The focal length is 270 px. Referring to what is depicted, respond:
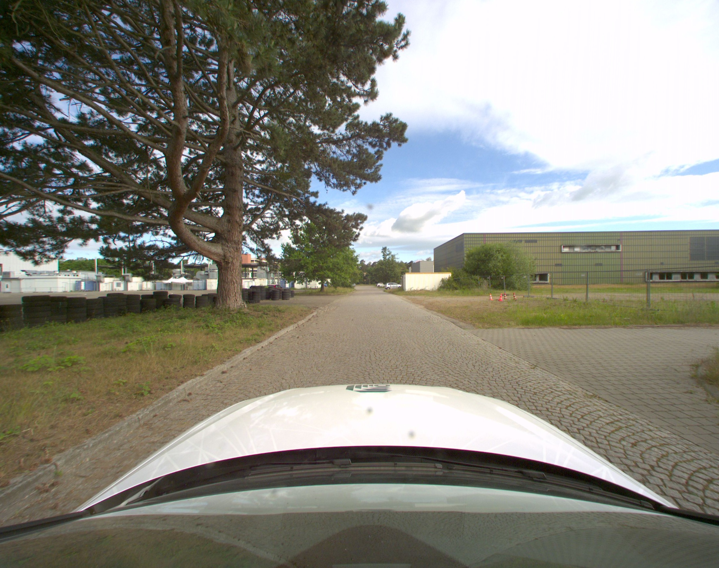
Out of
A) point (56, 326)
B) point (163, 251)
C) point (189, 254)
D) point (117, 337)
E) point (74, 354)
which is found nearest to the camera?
point (74, 354)

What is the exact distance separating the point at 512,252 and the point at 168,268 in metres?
36.0

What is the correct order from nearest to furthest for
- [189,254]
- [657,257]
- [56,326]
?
[56,326], [189,254], [657,257]

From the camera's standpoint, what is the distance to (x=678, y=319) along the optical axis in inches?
356

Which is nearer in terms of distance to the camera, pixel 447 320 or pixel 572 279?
pixel 447 320

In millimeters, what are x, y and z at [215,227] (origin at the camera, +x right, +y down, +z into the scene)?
(-5978, -2186, 10782)

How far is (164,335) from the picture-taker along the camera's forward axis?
21.2ft

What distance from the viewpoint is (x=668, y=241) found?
4934 centimetres

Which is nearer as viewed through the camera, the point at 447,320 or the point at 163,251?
the point at 447,320

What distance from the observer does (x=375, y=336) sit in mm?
7559

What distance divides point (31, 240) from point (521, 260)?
132 ft

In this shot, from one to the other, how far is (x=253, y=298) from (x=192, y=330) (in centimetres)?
1452

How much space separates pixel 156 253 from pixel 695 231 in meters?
79.8

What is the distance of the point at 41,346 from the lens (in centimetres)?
528

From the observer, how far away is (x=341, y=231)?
16.3 m

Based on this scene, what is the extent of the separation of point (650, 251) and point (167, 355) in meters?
71.9

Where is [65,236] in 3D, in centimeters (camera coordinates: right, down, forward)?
(-989, -150, 889)

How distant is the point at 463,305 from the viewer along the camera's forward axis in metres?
16.9

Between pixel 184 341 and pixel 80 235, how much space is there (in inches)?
272

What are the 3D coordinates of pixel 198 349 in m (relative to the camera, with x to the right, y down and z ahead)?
(-3.26, 1.31, 5.29)

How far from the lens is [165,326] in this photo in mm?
6980

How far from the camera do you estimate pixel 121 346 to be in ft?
16.6

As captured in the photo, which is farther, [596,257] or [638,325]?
[596,257]
